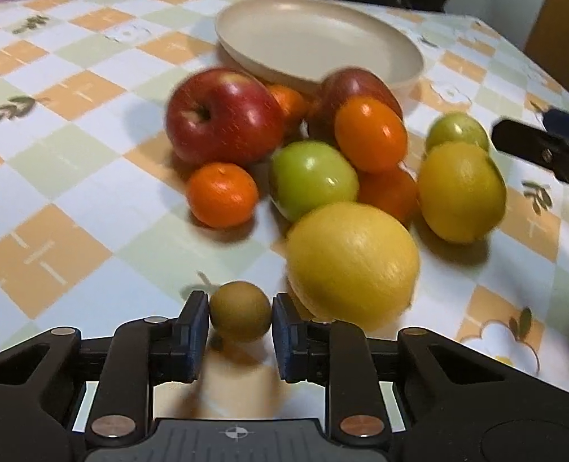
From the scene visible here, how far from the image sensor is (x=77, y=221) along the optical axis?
21.1 centimetres

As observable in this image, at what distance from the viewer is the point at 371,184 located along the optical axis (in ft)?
0.750

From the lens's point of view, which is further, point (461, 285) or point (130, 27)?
point (130, 27)

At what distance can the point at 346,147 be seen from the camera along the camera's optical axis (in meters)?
0.214

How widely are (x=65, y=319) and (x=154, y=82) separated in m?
0.207

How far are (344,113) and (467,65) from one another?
1.083ft

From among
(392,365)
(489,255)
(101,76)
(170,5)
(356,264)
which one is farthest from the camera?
(170,5)

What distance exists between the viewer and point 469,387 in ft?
0.233

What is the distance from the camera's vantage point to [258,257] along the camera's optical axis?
22.0cm

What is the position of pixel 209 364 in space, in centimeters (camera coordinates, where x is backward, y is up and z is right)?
(-17.7, -5.9, -3.2)

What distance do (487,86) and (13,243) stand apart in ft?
1.531

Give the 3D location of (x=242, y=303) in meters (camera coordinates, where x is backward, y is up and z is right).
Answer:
(-0.147, -0.026, -0.015)

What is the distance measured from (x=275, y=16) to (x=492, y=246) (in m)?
0.312

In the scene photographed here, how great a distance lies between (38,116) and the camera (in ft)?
0.852

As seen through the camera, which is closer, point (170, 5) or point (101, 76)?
point (101, 76)

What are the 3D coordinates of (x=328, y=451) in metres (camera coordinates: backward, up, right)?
(-0.058, -0.034, 0.007)

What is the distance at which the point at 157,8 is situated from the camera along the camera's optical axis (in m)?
0.409

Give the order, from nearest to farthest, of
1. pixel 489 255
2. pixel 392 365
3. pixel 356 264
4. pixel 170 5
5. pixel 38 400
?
pixel 38 400
pixel 392 365
pixel 356 264
pixel 489 255
pixel 170 5

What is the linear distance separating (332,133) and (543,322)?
17.7cm

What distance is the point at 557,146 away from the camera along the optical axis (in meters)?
0.178

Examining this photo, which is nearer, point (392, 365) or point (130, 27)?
point (392, 365)

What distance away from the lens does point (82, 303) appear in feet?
0.600

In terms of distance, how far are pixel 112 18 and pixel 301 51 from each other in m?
0.205
